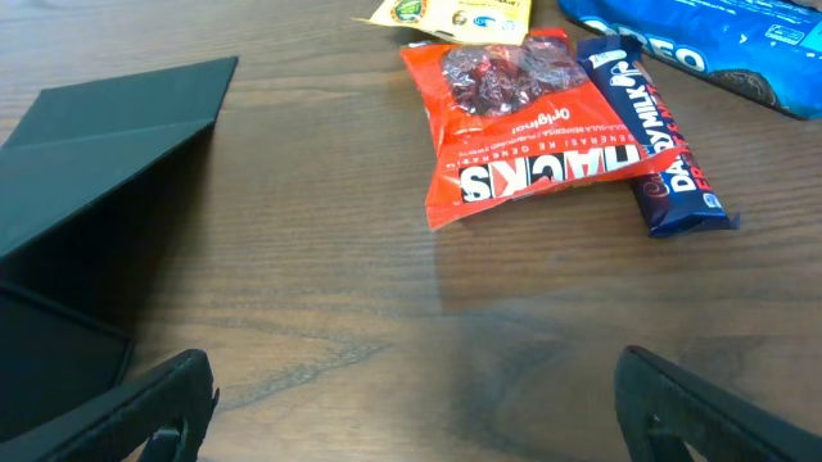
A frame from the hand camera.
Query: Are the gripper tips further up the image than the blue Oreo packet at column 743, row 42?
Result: no
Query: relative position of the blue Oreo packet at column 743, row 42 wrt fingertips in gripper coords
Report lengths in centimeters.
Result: right: 17.1 cm / up: 7.0 cm / forward: 16.1 cm
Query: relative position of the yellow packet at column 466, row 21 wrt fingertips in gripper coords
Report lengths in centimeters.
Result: right: 3.7 cm / up: 8.2 cm / forward: 22.5 cm
